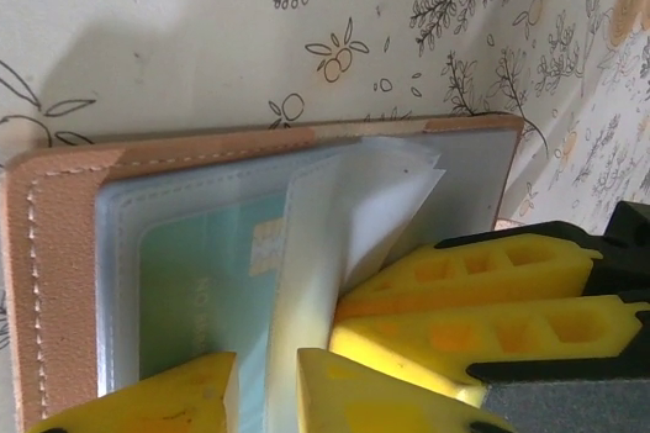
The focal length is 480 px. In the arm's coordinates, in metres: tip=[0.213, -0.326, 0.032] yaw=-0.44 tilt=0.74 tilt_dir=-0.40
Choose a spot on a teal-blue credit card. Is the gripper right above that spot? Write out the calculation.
Teal-blue credit card: pixel (210, 264)
Spot straight below the gripper: (242, 353)
Offset right in the picture ≈ -0.006 m
Offset up in the picture ≈ 0.024 m
Picture right, in the arm's axes = (cos(yaw), sin(yaw)) = (cos(-0.44), sin(-0.44)) = (0.905, -0.426)
Picture up, in the arm's axes = (-sin(yaw), cos(yaw)) = (0.426, 0.905)
Move = offset right · picture right + offset up · picture up = -0.006 · (0.905, -0.426) + 0.024 · (0.426, 0.905) = (0.005, 0.024) m
Goal = tip + move = (0.213, -0.326) + (0.005, 0.024) = (0.218, -0.302) m
Length of the move = √(0.005² + 0.024²) = 0.025 m
Lined up (within 0.02 m)? 0.025 ≥ 0.02, so no
